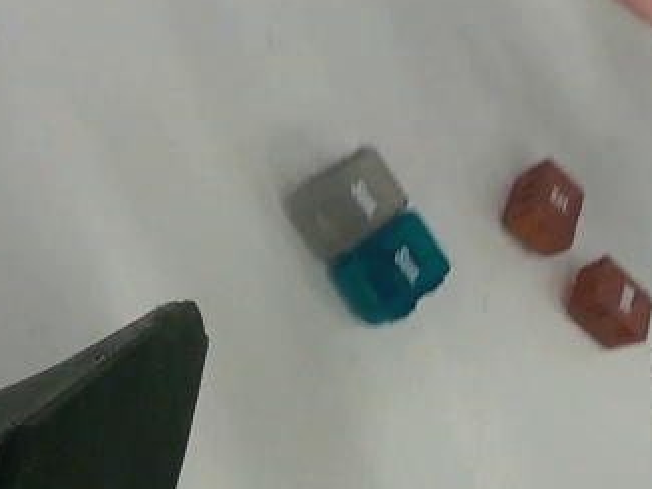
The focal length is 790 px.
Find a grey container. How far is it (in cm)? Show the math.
Location: (348, 201)
Endpoints: (301, 233), (391, 172)
Span in pixels = √((391 − 301)² + (233 − 172)²) = 109 px
Actual span ≈ 4.0 cm
Distance from the camera = focal length × actual span / span in pixels = 790 × 4.0 / 109 = 29.0 cm
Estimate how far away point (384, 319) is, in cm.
27.3
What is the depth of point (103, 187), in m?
0.240
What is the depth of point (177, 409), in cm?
13.2
